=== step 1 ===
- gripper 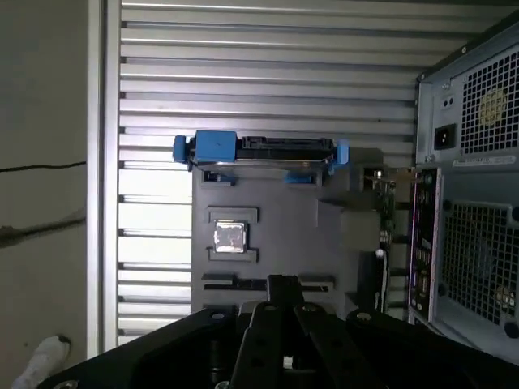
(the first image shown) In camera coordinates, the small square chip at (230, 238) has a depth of 354 millimeters.
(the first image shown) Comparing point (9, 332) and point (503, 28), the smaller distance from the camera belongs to point (503, 28).
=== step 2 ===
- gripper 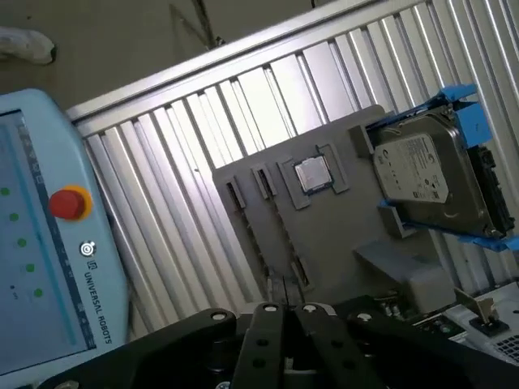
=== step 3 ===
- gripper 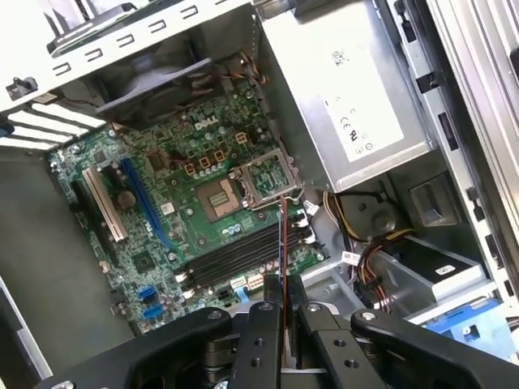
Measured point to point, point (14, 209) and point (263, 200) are 237 millimeters apart.
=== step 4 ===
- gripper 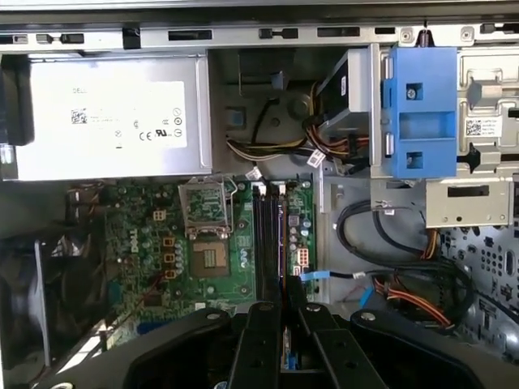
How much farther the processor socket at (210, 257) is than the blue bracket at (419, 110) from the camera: 160 millimeters.
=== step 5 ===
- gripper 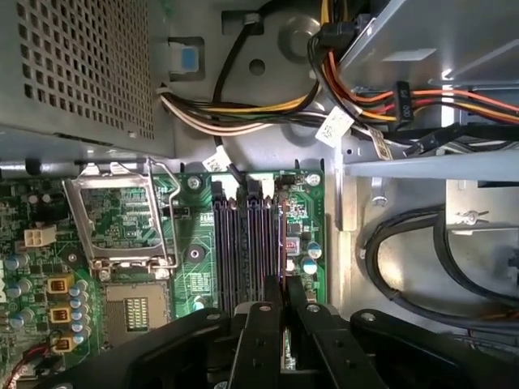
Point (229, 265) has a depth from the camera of 191 millimeters.
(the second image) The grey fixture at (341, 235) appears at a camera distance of 364 millimeters.
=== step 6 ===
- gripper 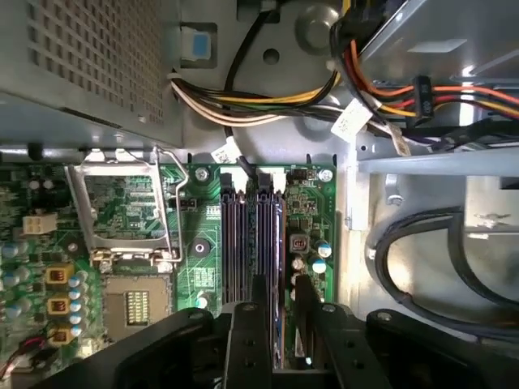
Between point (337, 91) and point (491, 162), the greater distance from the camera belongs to point (337, 91).
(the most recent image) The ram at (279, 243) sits 171 millimeters from the camera.
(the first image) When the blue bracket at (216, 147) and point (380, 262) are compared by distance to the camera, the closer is the blue bracket at (216, 147).
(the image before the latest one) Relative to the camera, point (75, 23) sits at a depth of 89 millimeters.
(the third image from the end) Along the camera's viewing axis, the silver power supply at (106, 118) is 208 millimeters out.
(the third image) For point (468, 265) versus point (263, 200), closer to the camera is point (468, 265).
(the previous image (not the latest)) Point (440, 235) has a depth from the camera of 188 millimeters.
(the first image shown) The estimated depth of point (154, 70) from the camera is 364 millimeters.
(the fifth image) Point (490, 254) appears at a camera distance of 217 millimeters.
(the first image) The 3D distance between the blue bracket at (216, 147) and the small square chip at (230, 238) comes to 163 millimeters.
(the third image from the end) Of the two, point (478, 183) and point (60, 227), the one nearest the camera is point (478, 183).
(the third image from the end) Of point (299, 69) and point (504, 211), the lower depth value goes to point (504, 211).
